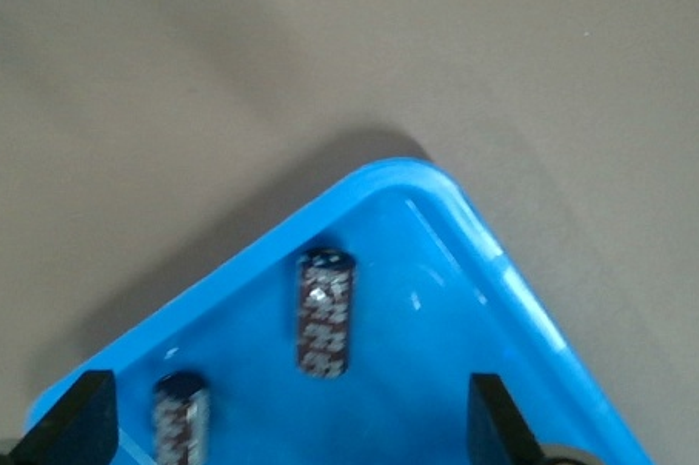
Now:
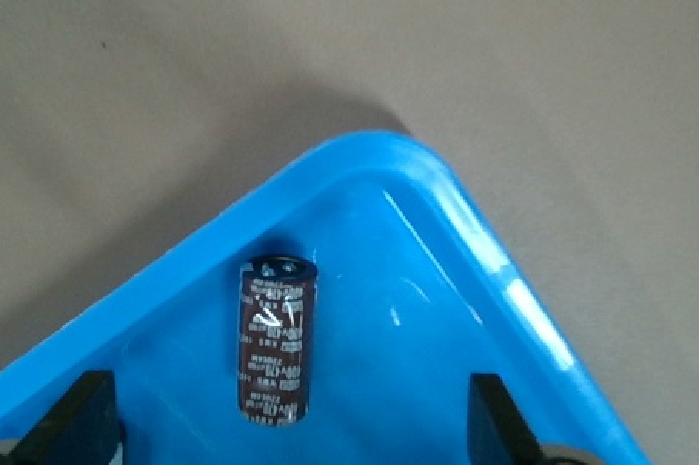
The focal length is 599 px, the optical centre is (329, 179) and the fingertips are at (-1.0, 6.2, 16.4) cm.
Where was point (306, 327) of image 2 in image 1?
[349, 303]
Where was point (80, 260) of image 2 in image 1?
[173, 254]
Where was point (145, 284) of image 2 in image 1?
[229, 273]
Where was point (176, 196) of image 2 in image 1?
[246, 205]
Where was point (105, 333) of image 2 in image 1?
[196, 310]
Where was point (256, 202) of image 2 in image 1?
[312, 212]
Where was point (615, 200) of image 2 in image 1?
[588, 204]
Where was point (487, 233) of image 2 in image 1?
[486, 231]
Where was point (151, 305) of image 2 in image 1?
[234, 288]
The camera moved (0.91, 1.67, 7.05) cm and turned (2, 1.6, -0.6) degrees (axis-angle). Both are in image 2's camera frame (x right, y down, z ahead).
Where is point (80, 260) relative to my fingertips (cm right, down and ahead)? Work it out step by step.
In image 1: (173, 254)
Lens distortion: small
With the camera's turn undone = (173, 254) rotated by (-2, -1.6, 0.6) degrees = (153, 274)
Shift in x = 153 - 80 = 73 px
Pixels from centre = 153 - 329 = -176 px
Depth = (focal length × move right - pixels from centre × move ahead) / shift = (599 × 0.91 - (-176) × 7.05) / 73 = (545.09 - (-1240.8)) / 73 = 1785.89 / 73 = 24.5 cm
Right of the camera = (x - centre x) × depth / focal length = (80 - 329) × 24.5 / 599 = -10.2 cm
Down from the camera = (y - centre y) × depth / focal length = (260 - 179) × 24.5 / 599 = 3.3 cm
Offset = (right, down, depth) - fingertips = (-10.2, 3.3, 24.5) - (-1.0, 6.2, 16.4) = (-9.2, -2.9, 8.1) cm
If I closed now, would that point be between the fingertips? no
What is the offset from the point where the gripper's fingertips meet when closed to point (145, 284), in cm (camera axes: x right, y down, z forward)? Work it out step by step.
In image 1: (229, 273)
Lens distortion: small
With the camera's turn undone = (229, 273) rotated by (-2, -1.6, 0.6) degrees = (210, 294)
Shift in x = 210 - 145 = 65 px
Pixels from centre = 210 - 329 = -119 px
Depth = (focal length × move right - pixels from centre × move ahead) / shift = (599 × 0.91 - (-119) × 7.05) / 65 = (545.09 - (-838.95)) / 65 = 1384.04 / 65 = 21.3 cm
Right of the camera = (x - centre x) × depth / focal length = (145 - 329) × 21.3 / 599 = -6.5 cm
Down from the camera = (y - centre y) × depth / focal length = (284 - 179) × 21.3 / 599 = 3.7 cm
Offset = (right, down, depth) - fingertips = (-6.5, 3.7, 21.3) - (-1.0, 6.2, 16.4) = (-5.5, -2.5, 4.9) cm
If I closed now, would that point be between the fingertips? no
